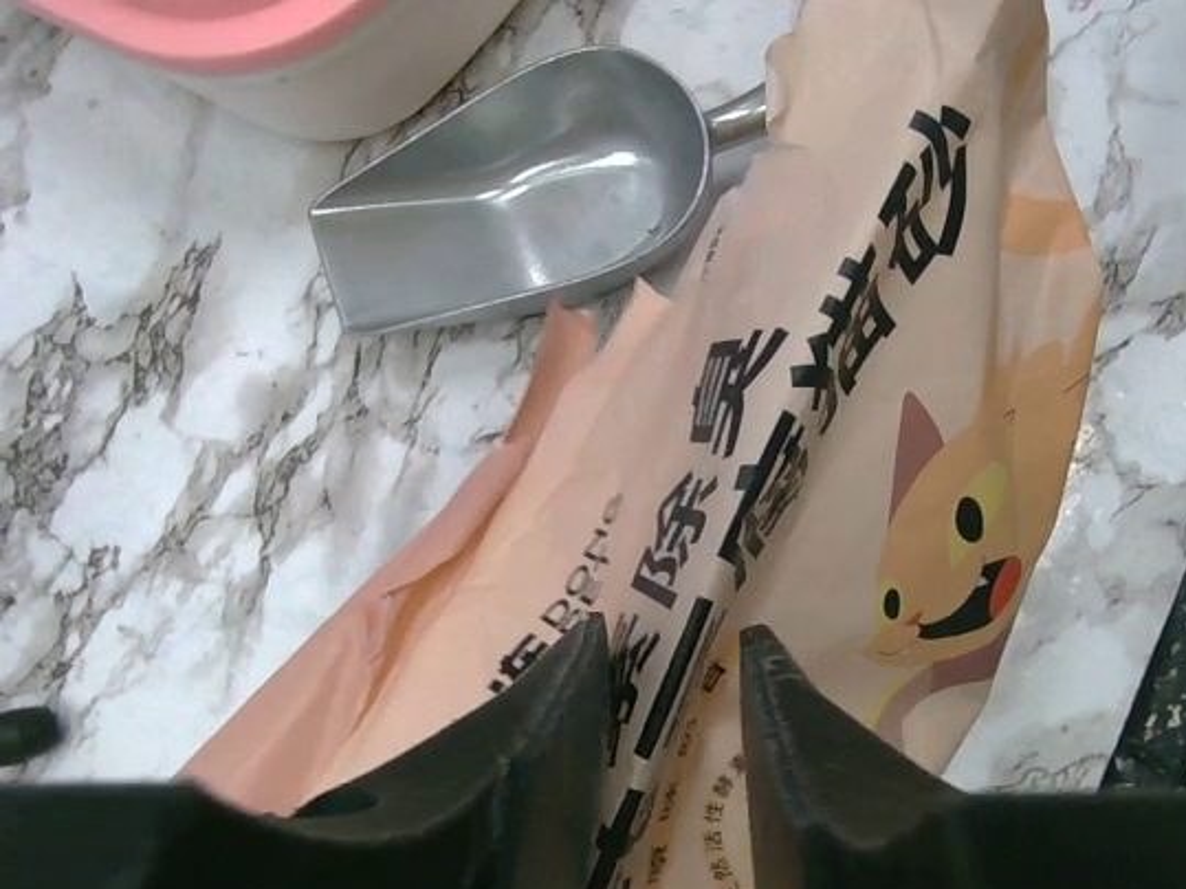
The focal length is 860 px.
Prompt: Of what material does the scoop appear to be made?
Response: Shiny grey metal

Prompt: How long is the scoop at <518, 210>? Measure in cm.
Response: Approximately 13.9cm.

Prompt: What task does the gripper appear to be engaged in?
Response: The gripper appears to be handling a printed plastic bag.

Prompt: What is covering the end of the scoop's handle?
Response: The end of the scoop's handle is under part of the peach-coloured bag.

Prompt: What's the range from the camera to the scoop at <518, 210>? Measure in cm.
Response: Approximately 32.1cm.

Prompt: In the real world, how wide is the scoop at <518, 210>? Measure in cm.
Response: Approximately 7.7cm.

